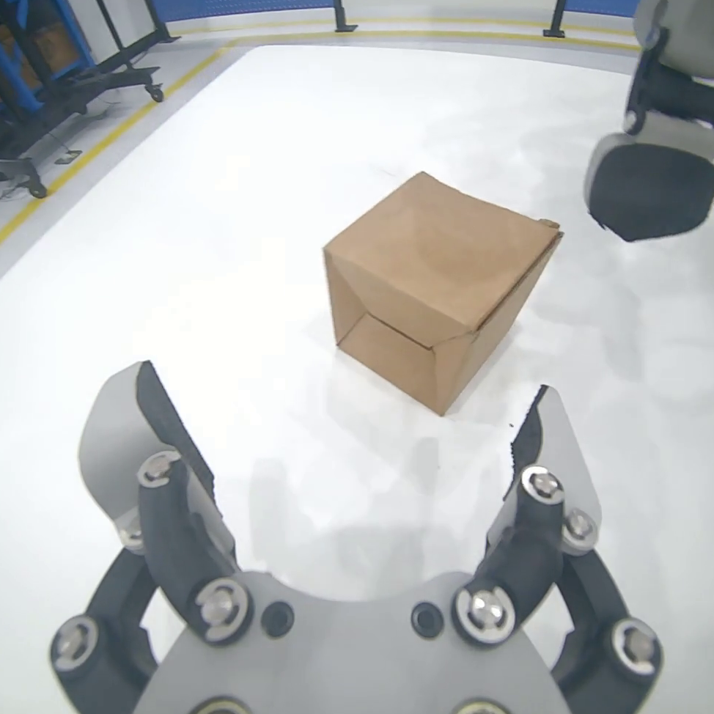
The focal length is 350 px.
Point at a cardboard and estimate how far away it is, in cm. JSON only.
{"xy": [432, 276], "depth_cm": 14.9}
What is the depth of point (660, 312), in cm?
23.5
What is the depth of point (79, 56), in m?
2.06
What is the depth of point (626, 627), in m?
0.06
